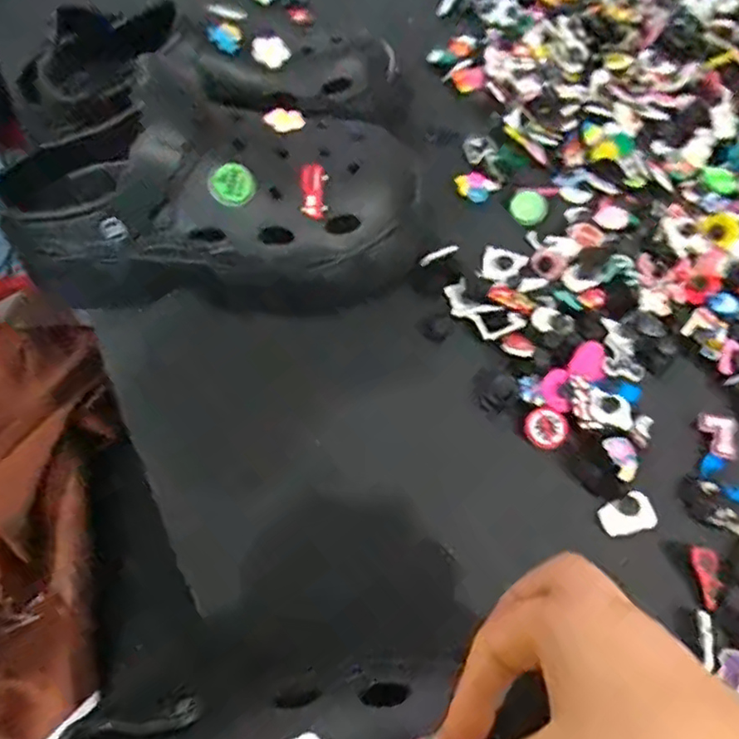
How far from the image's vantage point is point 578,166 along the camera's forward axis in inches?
19.36

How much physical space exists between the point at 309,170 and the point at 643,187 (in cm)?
25.4

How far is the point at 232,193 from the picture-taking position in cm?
40.6

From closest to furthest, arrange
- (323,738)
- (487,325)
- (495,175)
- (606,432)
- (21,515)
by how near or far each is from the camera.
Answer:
(323,738) < (606,432) < (487,325) < (495,175) < (21,515)

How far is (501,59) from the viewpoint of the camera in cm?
54.8

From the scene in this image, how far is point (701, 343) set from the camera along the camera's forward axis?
0.412 metres

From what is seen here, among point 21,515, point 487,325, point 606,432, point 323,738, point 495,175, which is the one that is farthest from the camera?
point 21,515

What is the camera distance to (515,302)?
0.425m

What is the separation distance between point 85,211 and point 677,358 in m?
0.380

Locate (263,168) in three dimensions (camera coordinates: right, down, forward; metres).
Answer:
(-0.065, -0.126, 0.414)

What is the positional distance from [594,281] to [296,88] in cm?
25.3

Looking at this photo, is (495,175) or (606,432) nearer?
(606,432)

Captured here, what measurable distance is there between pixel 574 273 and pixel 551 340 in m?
0.066

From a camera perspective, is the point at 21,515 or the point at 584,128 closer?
the point at 584,128

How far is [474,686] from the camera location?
0.756ft

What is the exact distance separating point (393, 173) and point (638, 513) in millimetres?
252

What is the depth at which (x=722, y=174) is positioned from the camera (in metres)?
0.480

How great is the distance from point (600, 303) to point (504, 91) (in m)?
0.209

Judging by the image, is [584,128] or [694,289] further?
[584,128]

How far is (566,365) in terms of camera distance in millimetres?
404

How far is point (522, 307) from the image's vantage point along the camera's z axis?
0.424 m

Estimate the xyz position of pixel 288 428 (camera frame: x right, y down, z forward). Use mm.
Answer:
(-58, 42, 483)

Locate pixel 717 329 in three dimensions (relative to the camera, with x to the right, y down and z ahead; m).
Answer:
(0.227, -0.026, 0.418)
